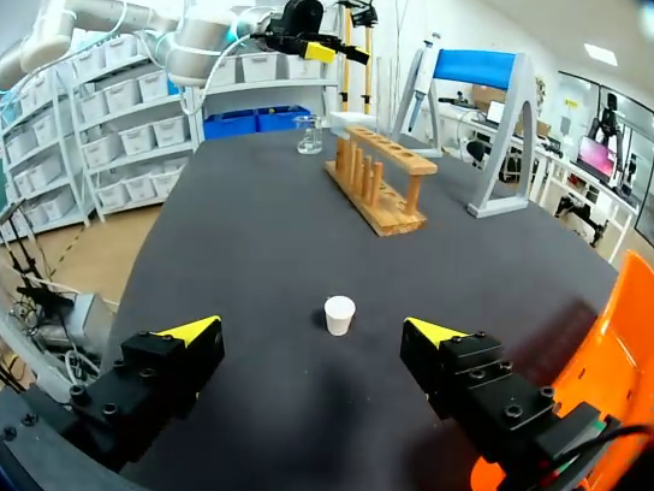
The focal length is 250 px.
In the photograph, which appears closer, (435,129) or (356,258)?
(356,258)

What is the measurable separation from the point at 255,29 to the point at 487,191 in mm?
488

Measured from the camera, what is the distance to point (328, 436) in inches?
4.74

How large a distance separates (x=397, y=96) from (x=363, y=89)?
44.7 cm

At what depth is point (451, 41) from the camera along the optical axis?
6.925 feet

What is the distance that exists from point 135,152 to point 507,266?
2389 mm

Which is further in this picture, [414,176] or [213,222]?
[213,222]

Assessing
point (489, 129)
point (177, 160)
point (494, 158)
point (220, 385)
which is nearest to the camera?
point (220, 385)

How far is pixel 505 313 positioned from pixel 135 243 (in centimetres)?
205.8

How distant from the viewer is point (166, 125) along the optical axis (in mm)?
1560

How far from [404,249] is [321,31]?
80.85 inches

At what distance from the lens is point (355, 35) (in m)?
1.895

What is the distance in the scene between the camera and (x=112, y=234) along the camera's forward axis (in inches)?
62.22

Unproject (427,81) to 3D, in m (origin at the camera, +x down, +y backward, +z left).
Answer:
(-0.319, -0.396, -0.204)

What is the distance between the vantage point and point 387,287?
22.6cm

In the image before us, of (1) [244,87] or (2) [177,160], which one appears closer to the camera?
(1) [244,87]

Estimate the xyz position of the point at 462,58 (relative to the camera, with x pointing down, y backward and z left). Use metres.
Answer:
(-0.335, -0.320, -0.255)

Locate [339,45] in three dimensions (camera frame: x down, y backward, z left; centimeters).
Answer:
(-34.6, -34.1, -2.7)

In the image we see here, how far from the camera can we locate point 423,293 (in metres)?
0.218

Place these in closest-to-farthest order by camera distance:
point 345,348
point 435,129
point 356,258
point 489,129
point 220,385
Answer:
point 220,385 → point 345,348 → point 356,258 → point 435,129 → point 489,129

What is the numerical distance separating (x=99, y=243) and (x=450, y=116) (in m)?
3.321

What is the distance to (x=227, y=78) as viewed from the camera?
152.2 centimetres

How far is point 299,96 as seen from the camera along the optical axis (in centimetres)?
217.7
